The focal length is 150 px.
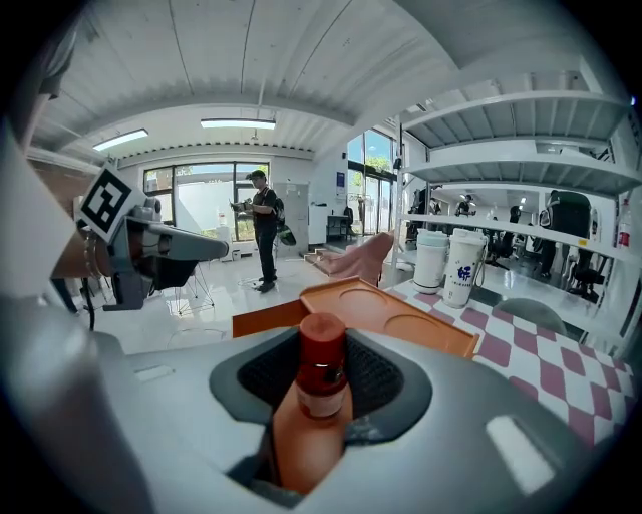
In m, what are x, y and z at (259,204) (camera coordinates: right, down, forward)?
(-0.840, -0.658, 1.799)

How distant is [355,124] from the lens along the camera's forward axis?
2.117 m

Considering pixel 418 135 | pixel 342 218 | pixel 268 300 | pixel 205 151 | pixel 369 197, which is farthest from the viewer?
pixel 369 197

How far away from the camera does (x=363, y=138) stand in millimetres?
4620

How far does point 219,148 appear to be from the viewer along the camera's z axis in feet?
8.846

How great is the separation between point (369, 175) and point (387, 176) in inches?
39.33

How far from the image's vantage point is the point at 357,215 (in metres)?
5.079

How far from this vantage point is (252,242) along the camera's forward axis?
364.9 centimetres

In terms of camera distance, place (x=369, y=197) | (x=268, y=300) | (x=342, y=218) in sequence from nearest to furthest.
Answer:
(x=268, y=300), (x=342, y=218), (x=369, y=197)

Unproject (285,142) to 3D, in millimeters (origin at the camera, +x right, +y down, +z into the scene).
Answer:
(-952, -2724, 3088)

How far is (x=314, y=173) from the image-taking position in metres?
3.998

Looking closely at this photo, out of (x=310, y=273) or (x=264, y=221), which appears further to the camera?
(x=310, y=273)

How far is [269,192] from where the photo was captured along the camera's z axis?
1.808 metres

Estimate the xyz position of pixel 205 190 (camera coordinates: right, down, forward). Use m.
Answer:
(-3.015, -1.650, 3.071)

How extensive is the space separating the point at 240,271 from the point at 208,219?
6.318ft

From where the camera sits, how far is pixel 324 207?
374.8 cm

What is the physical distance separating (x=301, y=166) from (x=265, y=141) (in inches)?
45.71

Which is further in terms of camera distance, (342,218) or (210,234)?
(342,218)

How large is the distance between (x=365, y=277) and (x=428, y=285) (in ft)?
3.668

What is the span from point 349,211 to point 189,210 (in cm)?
446.9

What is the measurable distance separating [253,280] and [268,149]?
3.199 metres

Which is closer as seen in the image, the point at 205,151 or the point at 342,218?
the point at 205,151

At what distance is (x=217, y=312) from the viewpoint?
4.769 ft
